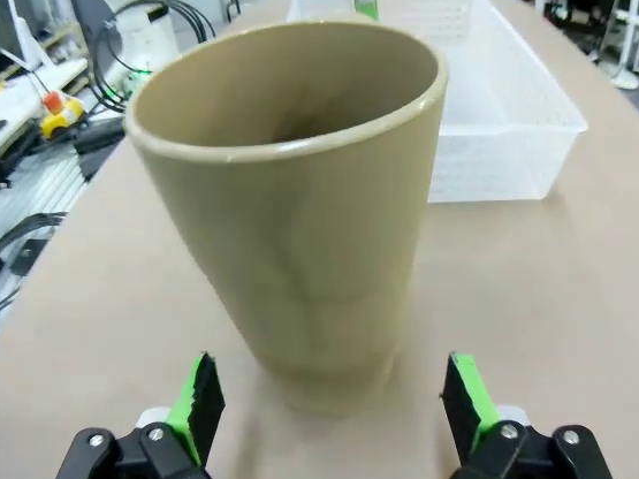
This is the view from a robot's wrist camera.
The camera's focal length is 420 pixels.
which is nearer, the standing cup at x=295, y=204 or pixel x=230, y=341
the standing cup at x=295, y=204
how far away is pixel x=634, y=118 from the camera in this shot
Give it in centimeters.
36.8 centimeters
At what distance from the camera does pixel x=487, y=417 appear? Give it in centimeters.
9.7 centimeters
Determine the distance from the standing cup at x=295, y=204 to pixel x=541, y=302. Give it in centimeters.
19.9 centimeters
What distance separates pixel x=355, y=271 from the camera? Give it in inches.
4.2 inches
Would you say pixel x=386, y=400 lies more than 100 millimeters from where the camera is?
yes
